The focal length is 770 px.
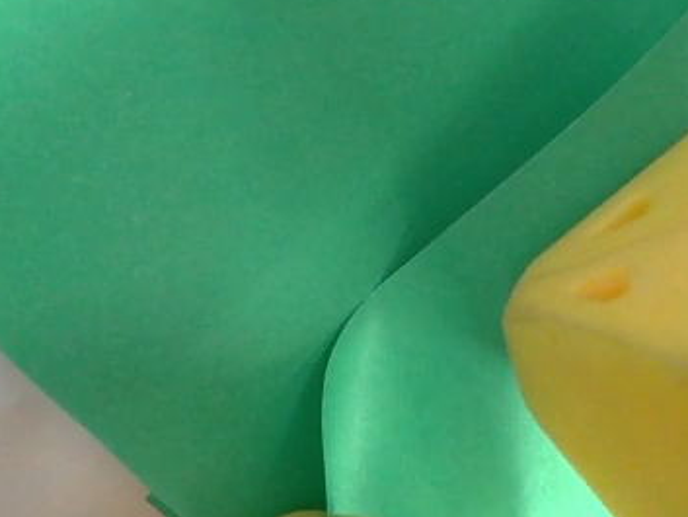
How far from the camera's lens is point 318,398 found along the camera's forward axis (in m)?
0.09

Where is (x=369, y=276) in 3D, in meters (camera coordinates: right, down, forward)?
(0.003, 0.002, 0.089)

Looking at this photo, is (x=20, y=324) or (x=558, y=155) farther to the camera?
(x=558, y=155)

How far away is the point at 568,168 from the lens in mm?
97

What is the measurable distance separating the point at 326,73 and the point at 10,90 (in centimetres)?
3.2

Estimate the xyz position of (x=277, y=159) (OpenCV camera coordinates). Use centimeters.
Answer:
(-0.7, -1.1, 8.2)

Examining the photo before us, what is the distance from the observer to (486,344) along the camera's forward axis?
0.10 meters

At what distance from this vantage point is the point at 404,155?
0.289ft

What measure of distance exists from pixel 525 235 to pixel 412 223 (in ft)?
0.05

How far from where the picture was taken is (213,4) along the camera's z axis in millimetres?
77

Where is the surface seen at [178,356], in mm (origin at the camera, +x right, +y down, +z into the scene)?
(-18, 10, 82)

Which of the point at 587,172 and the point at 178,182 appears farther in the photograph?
the point at 587,172

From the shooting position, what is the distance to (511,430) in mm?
101

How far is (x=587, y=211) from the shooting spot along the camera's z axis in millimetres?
99

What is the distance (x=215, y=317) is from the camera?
8.3 cm

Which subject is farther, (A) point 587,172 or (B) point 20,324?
(A) point 587,172

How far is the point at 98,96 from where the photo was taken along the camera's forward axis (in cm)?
7.4

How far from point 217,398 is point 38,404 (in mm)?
19

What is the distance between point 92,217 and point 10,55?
0.02m

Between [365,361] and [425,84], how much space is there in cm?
3.3
